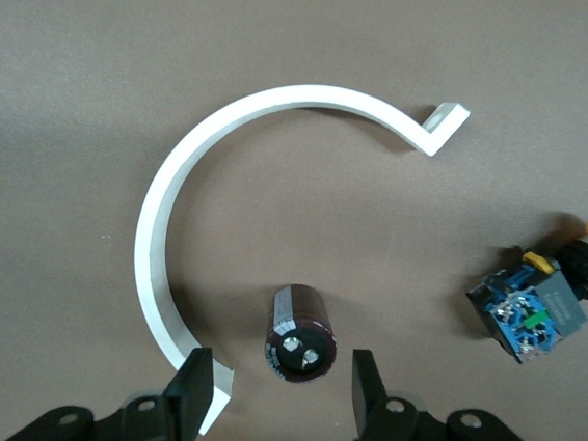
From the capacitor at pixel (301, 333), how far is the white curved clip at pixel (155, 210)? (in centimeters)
8.2
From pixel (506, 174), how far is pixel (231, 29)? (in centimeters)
15.3
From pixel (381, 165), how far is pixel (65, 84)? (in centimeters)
15.4
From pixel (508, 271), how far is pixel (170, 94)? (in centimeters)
18.9
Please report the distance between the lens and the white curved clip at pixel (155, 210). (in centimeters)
17.5
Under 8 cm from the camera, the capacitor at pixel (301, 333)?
No
